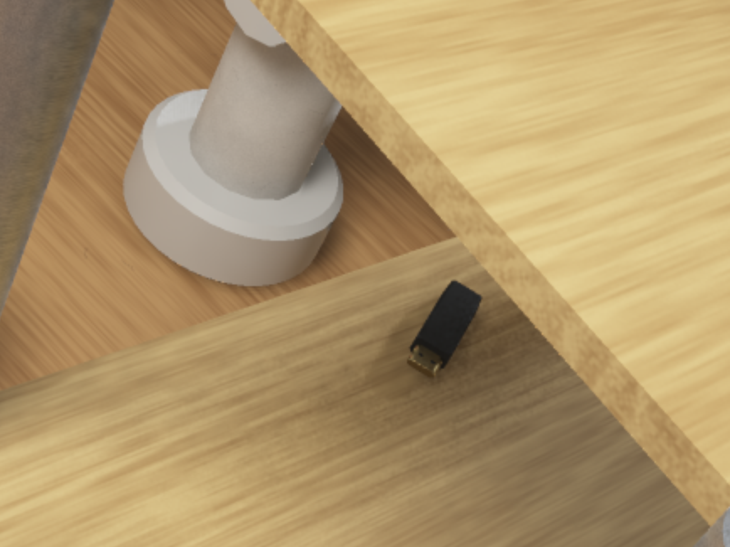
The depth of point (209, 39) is 31 in.
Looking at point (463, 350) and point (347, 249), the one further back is point (347, 249).
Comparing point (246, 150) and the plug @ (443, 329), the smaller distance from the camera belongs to the plug @ (443, 329).
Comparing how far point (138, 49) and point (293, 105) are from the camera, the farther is point (138, 49).
